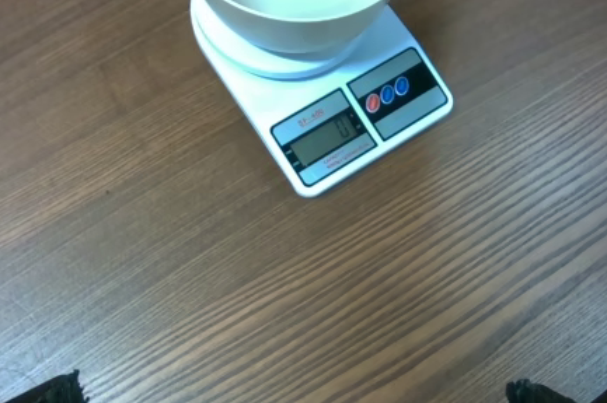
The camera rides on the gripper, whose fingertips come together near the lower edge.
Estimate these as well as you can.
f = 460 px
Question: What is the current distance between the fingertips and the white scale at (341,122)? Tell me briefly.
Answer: My estimate: 11.4 inches.

